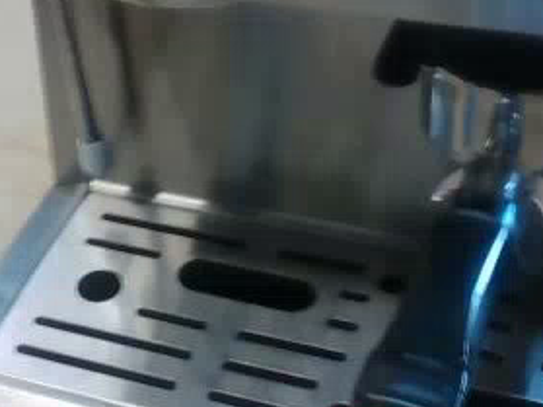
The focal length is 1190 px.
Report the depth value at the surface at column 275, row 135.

The depth is 18.4 inches.

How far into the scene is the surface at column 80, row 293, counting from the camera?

It's roughly 18.6 inches from the lens.

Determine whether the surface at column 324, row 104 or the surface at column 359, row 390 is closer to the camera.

The surface at column 359, row 390, I think.

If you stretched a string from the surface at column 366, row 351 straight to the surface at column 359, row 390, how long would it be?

roughly 5.9 inches

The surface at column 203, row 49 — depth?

About 17.9 inches from the camera.

